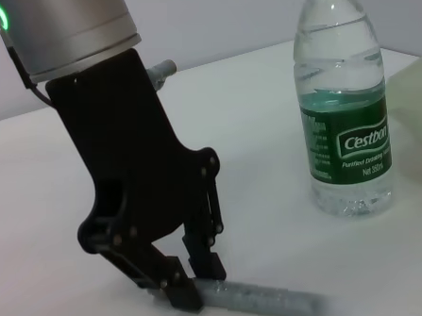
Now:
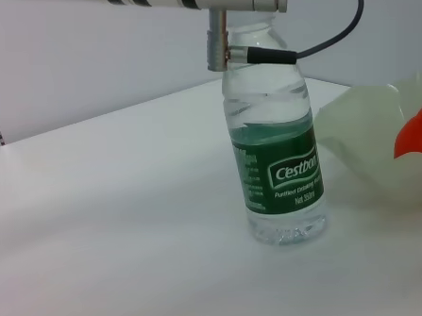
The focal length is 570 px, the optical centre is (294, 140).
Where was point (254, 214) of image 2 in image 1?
[319, 183]
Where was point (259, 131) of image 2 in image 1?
[329, 98]
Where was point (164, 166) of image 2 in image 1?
[227, 130]
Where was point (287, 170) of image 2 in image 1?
[356, 139]
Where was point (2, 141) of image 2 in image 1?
hidden
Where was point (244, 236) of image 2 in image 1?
[307, 204]
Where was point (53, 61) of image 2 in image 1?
hidden
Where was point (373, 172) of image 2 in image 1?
out of view
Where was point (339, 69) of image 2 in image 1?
[407, 37]
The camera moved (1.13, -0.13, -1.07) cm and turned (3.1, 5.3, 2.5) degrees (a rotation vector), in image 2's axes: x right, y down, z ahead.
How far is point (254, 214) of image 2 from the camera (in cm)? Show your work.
In image 1: (319, 183)
Lens distortion: small
With the camera's turn undone = (319, 183) rotated by (-3.1, -5.3, -2.5) degrees = (269, 214)
Parallax in x = 269 - 254 = 15 px
Pixels from centre = 269 - 294 = -25 px
Depth = (focal length * move right - pixels from centre * move ahead) / parallax = (570 * 1.13 - (-25) * (-1.07)) / 15 = (644.1 - 26.75) / 15 = 617.35 / 15 = 41.2 cm
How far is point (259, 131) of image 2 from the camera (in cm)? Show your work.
In image 1: (329, 98)
Lens distortion: small
With the camera's turn undone = (329, 98) rotated by (-3.1, -5.3, -2.5) degrees = (275, 129)
Parallax in x = 275 - 259 = 16 px
Pixels from centre = 275 - 294 = -19 px
Depth = (focal length * move right - pixels from centre * move ahead) / parallax = (570 * 1.13 - (-19) * (-1.07)) / 16 = (644.1 - 20.33) / 16 = 623.77 / 16 = 39.0 cm
